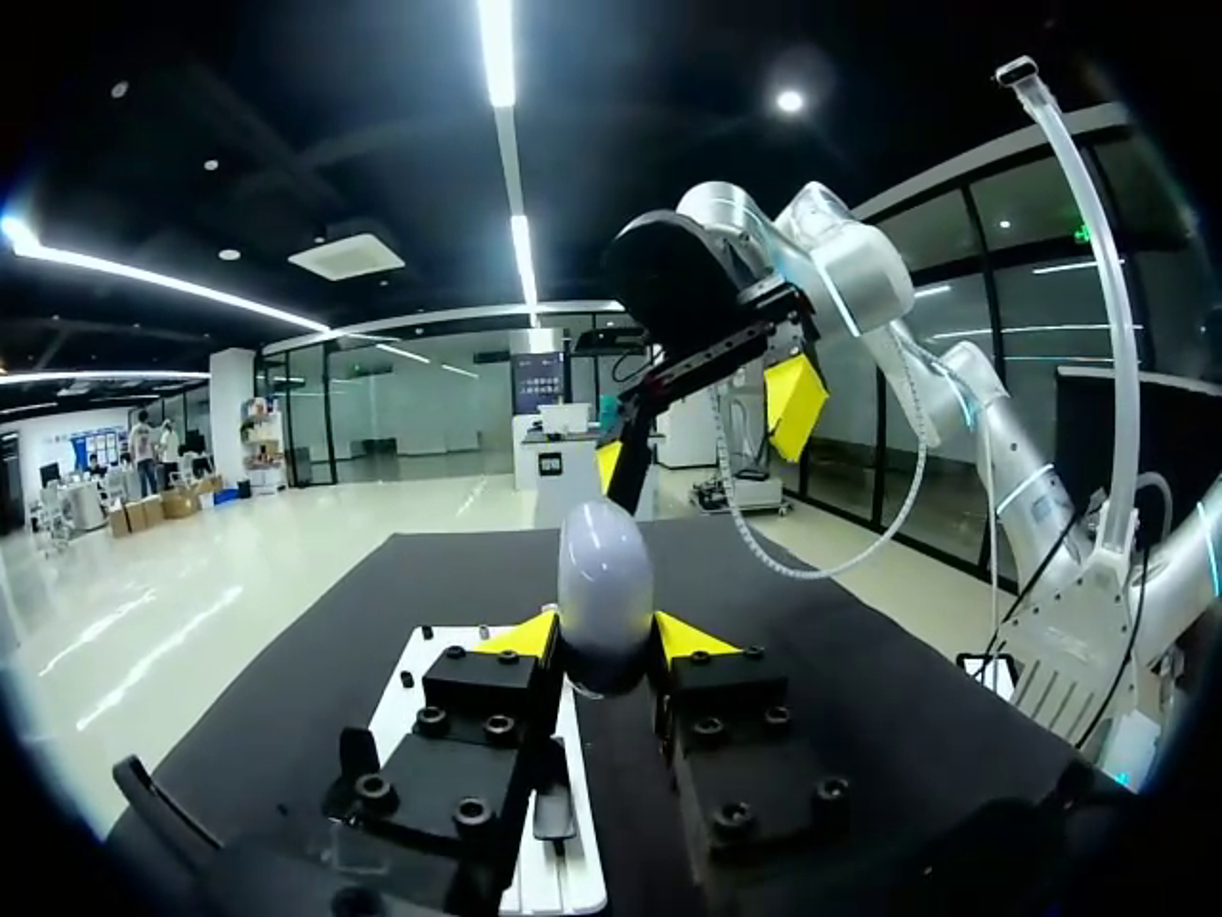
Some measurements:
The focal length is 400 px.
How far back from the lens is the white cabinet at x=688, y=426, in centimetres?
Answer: 443
